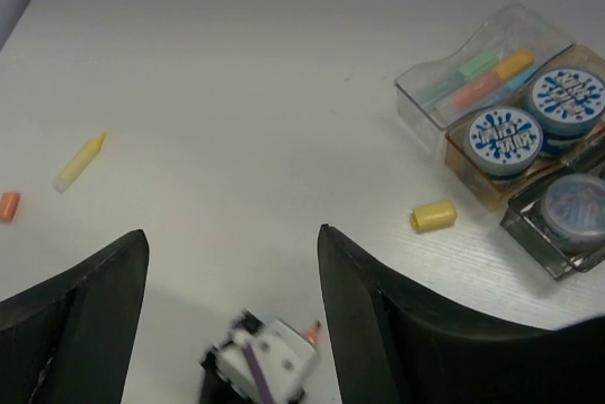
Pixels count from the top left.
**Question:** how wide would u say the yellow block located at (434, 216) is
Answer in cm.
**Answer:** Roughly 2.7 centimetres.

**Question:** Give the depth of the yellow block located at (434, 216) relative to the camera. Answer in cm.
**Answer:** Its depth is about 44.9 centimetres.

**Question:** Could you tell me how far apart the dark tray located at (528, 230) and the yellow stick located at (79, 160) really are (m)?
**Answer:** Roughly 0.554 metres in a straight line.

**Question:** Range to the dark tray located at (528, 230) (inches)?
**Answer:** Roughly 15.5 inches from the viewpoint.

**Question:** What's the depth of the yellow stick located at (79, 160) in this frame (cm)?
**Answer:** About 63.7 centimetres.

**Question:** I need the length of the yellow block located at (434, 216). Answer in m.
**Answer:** About 0.046 metres, I think.

